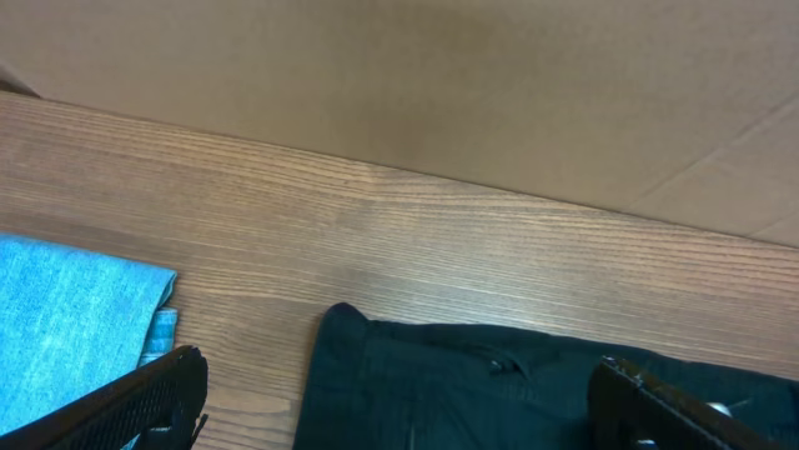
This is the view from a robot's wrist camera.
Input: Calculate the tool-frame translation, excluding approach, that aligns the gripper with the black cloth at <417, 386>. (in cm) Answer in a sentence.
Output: Shift 1.5 cm right and 21.9 cm down.
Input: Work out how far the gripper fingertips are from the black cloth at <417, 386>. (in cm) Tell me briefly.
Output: Roughly 29.3 cm.
